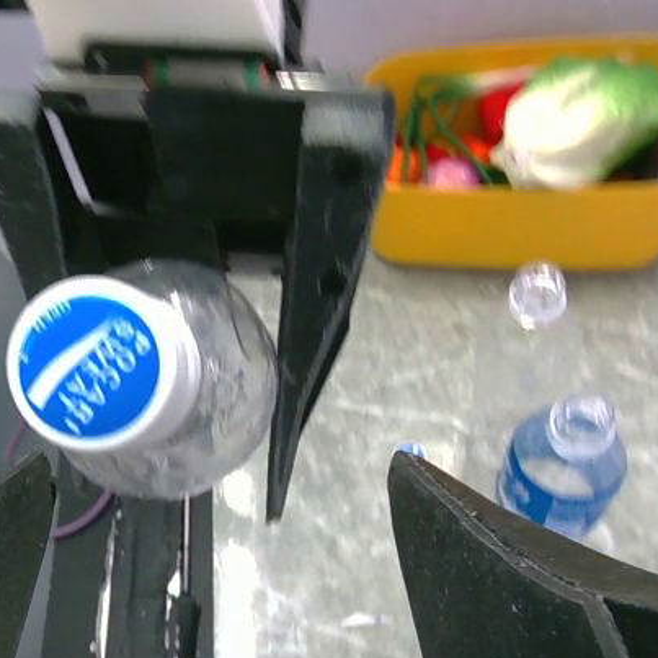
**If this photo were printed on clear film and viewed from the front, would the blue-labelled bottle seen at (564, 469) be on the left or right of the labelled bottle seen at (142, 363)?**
right

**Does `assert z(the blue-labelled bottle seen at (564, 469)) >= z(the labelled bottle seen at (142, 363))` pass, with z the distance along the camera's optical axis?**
yes

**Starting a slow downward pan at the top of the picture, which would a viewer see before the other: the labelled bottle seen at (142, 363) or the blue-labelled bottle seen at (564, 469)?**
the labelled bottle

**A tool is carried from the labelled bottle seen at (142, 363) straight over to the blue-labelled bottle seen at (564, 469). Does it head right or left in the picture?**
right

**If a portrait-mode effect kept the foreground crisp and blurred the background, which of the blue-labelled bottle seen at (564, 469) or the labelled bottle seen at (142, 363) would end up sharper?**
the labelled bottle

